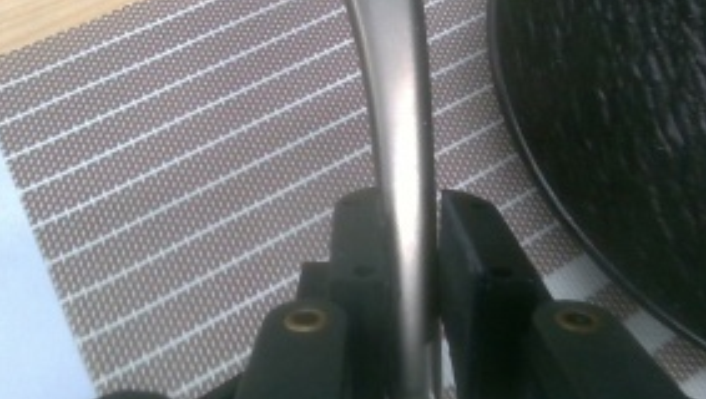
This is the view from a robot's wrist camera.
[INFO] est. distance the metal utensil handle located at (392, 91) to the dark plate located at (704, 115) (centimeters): 13.5
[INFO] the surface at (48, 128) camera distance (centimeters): 17.2
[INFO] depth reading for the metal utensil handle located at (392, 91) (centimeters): 9.5
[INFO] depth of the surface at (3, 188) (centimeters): 16.4
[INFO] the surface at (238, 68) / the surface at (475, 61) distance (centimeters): 8.2
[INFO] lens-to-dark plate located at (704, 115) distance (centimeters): 17.6
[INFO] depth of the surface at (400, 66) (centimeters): 9.6
